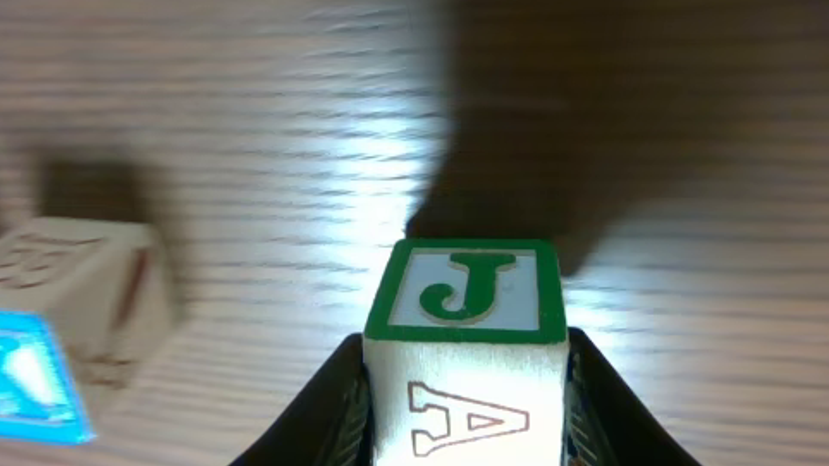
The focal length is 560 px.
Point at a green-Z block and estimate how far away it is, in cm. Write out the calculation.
Location: (470, 289)
Edge pixels: (379, 291), (561, 291)
Span in pixels = 561 − 379 = 182 px
Real span ≈ 3.0 cm
Depth = focal length × real span ÷ span in pixels = 560 × 3.0 ÷ 182 = 9.2 cm
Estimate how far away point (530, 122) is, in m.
0.095
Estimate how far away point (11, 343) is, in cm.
9.5
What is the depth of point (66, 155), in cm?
11.3
